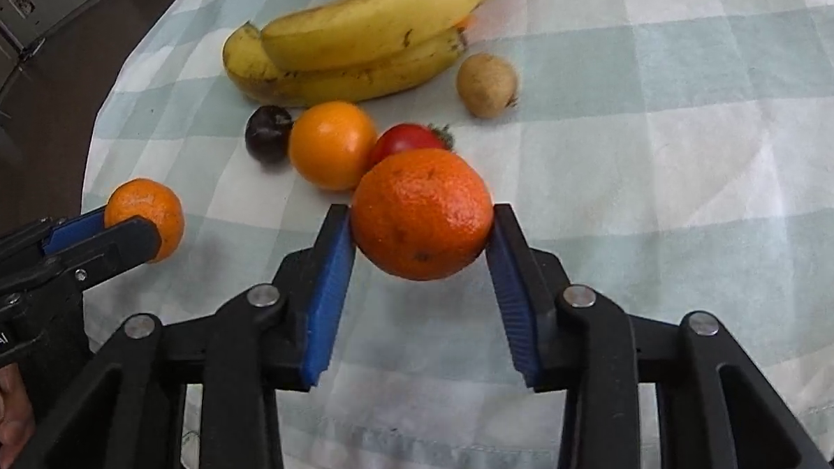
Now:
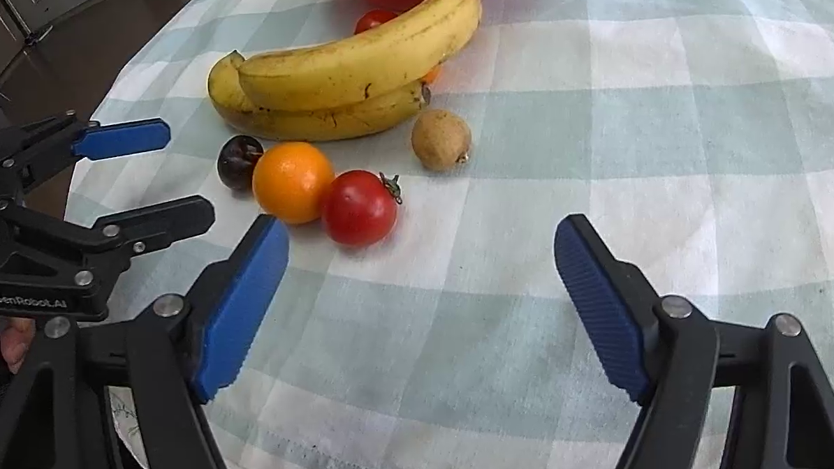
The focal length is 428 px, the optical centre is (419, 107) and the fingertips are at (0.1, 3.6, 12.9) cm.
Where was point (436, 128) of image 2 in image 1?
[486, 71]
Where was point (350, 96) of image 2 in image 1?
[388, 46]
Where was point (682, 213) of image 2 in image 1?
[739, 137]
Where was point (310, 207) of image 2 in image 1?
[357, 169]
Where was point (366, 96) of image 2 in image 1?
[405, 45]
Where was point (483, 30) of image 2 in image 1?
out of view
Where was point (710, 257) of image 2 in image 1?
[772, 179]
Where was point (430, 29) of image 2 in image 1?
out of view
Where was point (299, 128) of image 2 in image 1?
[330, 90]
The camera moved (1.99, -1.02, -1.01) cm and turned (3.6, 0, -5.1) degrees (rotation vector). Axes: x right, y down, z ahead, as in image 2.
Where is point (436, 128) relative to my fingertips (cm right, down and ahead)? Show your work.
Same point in image 1: (486, 71)
Lens distortion: small
Without the rotation = (486, 71) rotated by (-3.6, 0, 5.1) degrees = (488, 104)
Disparity in x = 488 − 436 = 52 px
Pixels from centre = 488 − 419 = 69 px
Depth = (focal length × move right − pixels from centre × move ahead) ÷ disparity = (428 × 1.99 − 69 × (-1.01)) ÷ 52 = (851.72 − (-69.69)) ÷ 52 = 921.41 ÷ 52 = 17.7 cm
Right of the camera = (x − centre x) × depth ÷ focal length = (436 − 419) × 17.7 ÷ 428 = 0.7 cm
Down from the camera = (y − centre y) × depth ÷ focal length = (128 − 107) × 17.7 ÷ 428 = 0.9 cm
From the fingertips = (right, down, depth) − fingertips = (0.7, 0.9, 17.7) − (0.1, 3.6, 12.9) = (0.6, -2.7, 4.8) cm
Between the fingers? no
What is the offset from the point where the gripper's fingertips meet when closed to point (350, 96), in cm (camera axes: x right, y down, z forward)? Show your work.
Same point in image 1: (388, 46)
Lens distortion: small
Without the rotation = (388, 46) rotated by (-3.6, 0, 5.1) degrees = (393, 71)
Disparity in x = 393 − 350 = 43 px
Pixels from centre = 393 − 419 = -26 px
Depth = (focal length × move right − pixels from centre × move ahead) ÷ disparity = (428 × 1.99 − (-26) × (-1.01)) ÷ 43 = (851.72 − 26.26) ÷ 43 = 825.46 ÷ 43 = 19.2 cm
Right of the camera = (x − centre x) × depth ÷ focal length = (350 − 419) × 19.2 ÷ 428 = -3.1 cm
Down from the camera = (y − centre y) × depth ÷ focal length = (96 − 107) × 19.2 ÷ 428 = -0.5 cm
From the fingertips = (right, down, depth) − fingertips = (-3.1, -0.5, 19.2) − (0.1, 3.6, 12.9) = (-3.2, -4.1, 6.3) cm
Between the fingers? no
